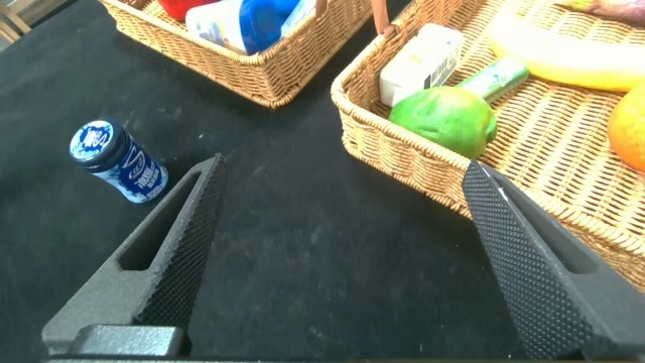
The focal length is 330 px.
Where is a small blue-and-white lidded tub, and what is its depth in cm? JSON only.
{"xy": [116, 162], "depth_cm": 28.9}
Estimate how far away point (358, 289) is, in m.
0.253
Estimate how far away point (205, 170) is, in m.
0.109
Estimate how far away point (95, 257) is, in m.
0.317
